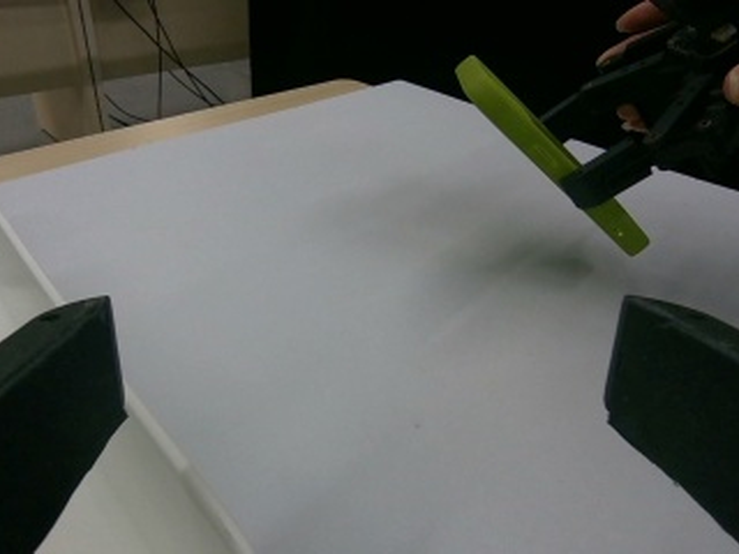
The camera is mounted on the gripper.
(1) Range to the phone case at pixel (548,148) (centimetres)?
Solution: 28.3 centimetres.
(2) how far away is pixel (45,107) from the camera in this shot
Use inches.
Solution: 71.0 inches.
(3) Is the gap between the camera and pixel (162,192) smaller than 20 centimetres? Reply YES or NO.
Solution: NO.
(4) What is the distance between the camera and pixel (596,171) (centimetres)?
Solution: 28.0 centimetres.
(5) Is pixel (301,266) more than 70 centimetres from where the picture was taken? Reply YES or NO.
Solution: NO.
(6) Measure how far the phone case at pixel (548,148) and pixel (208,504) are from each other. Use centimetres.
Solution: 25.2 centimetres.
